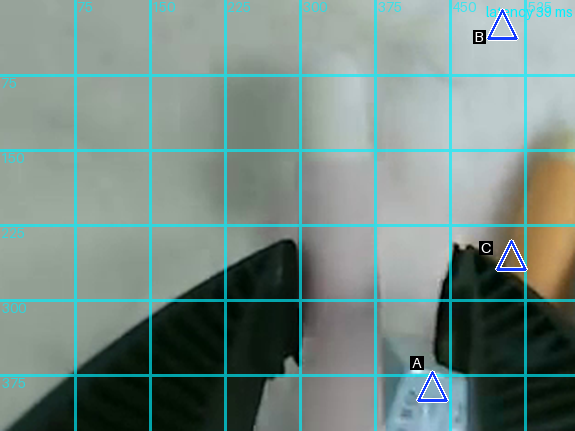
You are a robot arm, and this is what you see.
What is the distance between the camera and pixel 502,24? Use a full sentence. Along the camera's viewing axis, pixel 502,24 is 15.1 centimeters out.
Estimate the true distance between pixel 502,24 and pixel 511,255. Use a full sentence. The direct distance between pixel 502,24 and pixel 511,255 works out to 4.4 centimeters.
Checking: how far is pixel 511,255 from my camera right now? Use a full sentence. Pixel 511,255 lies at roughly 15.4 centimeters from the camera.
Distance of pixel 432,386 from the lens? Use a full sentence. The camera sees pixel 432,386 at a depth of 14.2 centimeters.
